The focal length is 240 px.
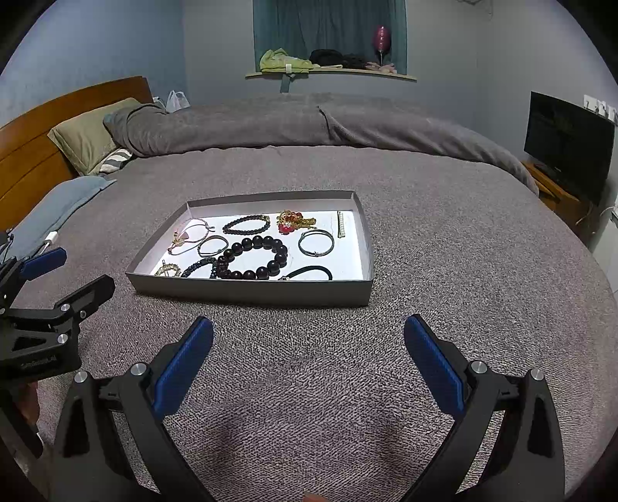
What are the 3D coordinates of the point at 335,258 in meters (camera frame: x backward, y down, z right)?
(-0.283, 0.007, 0.035)

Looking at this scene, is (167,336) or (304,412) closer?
(304,412)

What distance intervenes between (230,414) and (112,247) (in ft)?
1.289

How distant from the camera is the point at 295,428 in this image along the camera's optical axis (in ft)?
0.448

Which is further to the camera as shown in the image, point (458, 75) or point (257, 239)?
point (458, 75)

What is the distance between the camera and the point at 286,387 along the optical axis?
6.43 inches

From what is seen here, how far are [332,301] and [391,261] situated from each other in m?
0.099

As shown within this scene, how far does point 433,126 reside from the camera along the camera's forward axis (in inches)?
24.56

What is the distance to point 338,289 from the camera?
21.2 centimetres

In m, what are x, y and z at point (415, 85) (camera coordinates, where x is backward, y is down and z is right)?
(-1.652, -1.582, 1.030)

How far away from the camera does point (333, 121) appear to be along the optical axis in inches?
26.23

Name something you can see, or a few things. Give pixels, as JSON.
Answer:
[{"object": "big beaded bracelet", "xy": [253, 258]}]

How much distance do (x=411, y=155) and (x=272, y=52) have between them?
2105 millimetres

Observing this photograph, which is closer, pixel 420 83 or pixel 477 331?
pixel 477 331

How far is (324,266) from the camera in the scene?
27.5 cm

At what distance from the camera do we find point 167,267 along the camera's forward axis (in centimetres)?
29.1

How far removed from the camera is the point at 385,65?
5.798 ft

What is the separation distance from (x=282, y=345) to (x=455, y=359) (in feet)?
0.512
